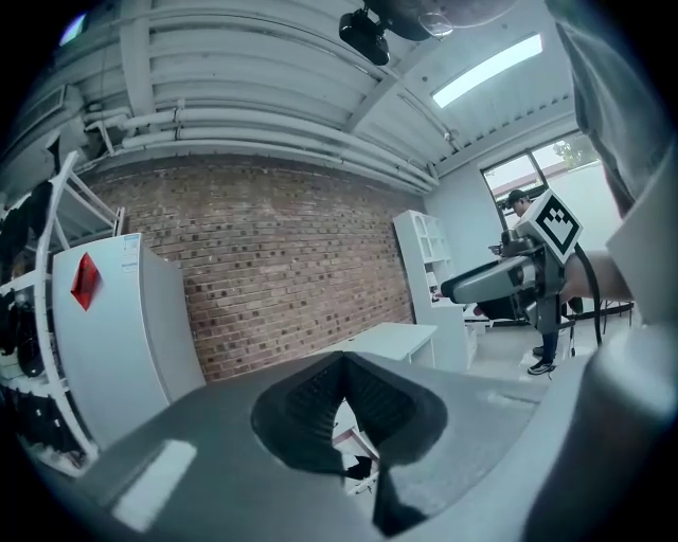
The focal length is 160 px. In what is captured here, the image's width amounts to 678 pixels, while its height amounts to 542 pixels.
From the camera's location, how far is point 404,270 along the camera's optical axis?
6.329 ft

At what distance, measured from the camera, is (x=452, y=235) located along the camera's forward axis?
2301 millimetres

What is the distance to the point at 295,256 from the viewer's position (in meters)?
1.233

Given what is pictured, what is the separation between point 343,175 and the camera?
5.559 feet

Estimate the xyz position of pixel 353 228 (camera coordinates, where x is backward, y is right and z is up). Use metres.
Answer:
(-1.605, 0.136, 0.446)

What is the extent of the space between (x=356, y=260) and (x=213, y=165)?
1548mm

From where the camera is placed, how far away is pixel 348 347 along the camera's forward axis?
1.146m

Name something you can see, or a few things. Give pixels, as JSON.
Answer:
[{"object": "drawer", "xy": [355, 452]}]

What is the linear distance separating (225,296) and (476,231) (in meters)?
3.175

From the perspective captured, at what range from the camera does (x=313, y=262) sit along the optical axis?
130.4 cm

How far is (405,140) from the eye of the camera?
66.21 inches

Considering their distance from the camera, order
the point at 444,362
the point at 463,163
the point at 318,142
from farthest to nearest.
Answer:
the point at 463,163, the point at 444,362, the point at 318,142

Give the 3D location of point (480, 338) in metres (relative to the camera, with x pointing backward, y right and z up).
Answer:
(-1.760, 2.022, -0.968)

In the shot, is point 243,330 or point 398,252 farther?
point 398,252

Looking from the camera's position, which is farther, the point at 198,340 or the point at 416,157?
the point at 416,157

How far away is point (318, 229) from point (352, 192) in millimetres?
705

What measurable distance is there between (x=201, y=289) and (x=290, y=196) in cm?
101.7

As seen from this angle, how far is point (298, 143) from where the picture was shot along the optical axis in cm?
114.4
